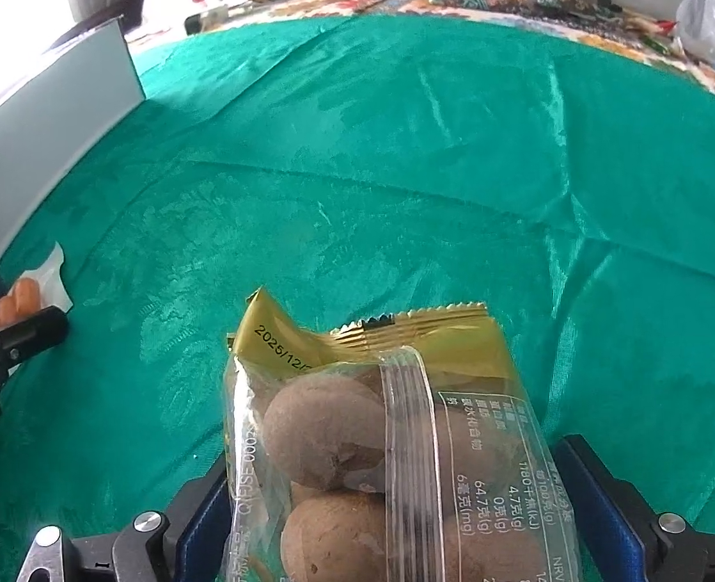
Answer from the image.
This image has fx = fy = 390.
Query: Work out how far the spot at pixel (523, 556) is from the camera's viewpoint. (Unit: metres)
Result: 0.057 metres
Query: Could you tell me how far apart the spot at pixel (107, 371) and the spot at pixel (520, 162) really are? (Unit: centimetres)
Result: 22.7 centimetres
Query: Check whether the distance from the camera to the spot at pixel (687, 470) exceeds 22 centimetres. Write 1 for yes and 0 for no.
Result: 0
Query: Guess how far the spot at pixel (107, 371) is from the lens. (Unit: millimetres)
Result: 145 millimetres
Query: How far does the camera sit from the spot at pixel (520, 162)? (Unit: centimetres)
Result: 19.4 centimetres
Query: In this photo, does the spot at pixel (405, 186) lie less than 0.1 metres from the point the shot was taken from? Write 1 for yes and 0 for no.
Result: 0
